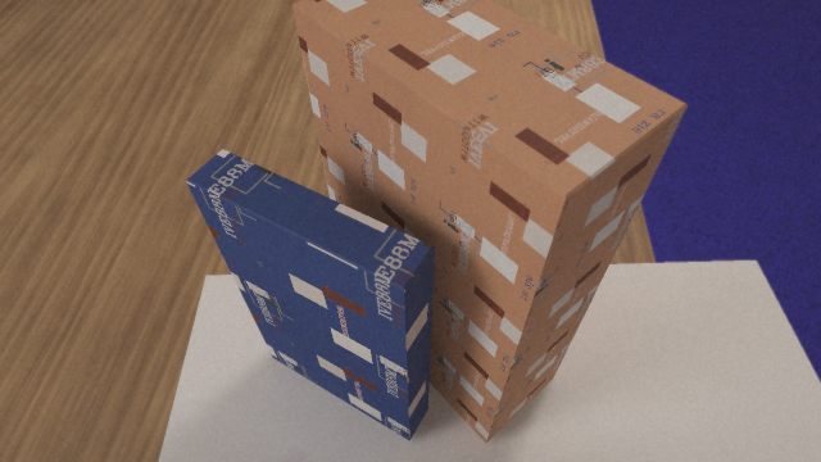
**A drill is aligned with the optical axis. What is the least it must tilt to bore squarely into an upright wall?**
52 degrees

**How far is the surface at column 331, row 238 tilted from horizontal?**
0 degrees

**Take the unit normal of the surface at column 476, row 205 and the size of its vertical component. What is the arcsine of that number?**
0 degrees

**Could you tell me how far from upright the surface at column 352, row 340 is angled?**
0 degrees

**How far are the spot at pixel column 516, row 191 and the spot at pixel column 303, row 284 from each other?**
4 inches

